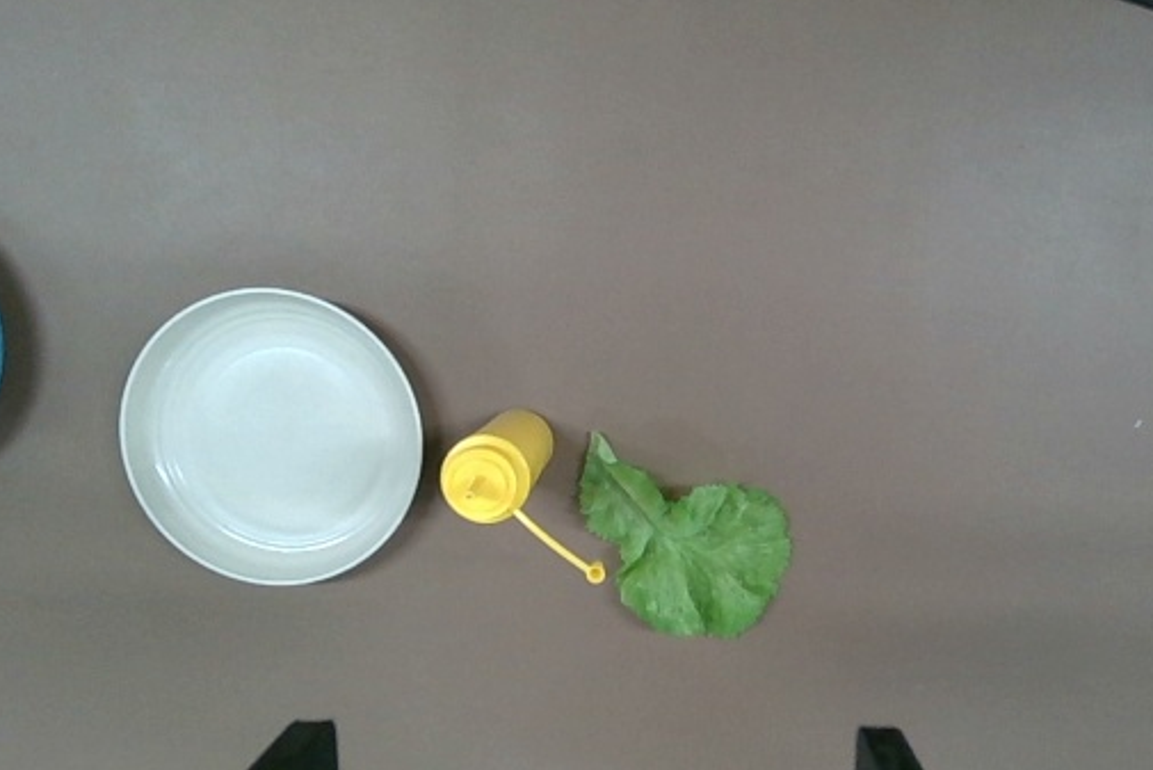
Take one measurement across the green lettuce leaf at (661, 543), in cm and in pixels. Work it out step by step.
True span ≈ 14.0 cm
Edge pixels: (585, 517), (777, 584)
Span in the image = sqrt((777 - 585)^2 + (584 - 517)^2) = 203 px
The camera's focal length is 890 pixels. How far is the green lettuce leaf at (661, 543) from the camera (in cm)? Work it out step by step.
Depth = focal length * true span / span in the image = 890 * 14.0 / 203 = 61.4 cm
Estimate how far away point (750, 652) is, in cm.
62.8
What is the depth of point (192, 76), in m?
0.563
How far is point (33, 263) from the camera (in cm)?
57.9
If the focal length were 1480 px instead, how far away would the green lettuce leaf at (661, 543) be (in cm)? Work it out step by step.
Depth = focal length * true span / span in the image = 1480 * 14.0 / 203 = 102.1 cm
